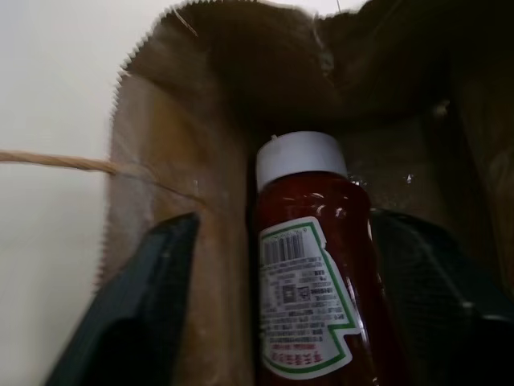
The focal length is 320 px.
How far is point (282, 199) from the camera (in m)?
0.134
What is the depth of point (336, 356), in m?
0.106
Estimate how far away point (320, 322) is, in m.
0.112
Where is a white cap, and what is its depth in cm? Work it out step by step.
Pixel: (299, 152)
Opposite edges: (256, 165), (340, 150)
Span in pixels = √((340 − 256)² + (165 − 150)²) = 85 px
Actual span ≈ 4.0 cm
Distance = focal length × actual span / span in pixels = 320 × 4.0 / 85 = 15.1 cm
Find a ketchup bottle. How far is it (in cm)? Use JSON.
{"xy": [327, 331], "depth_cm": 11.0}
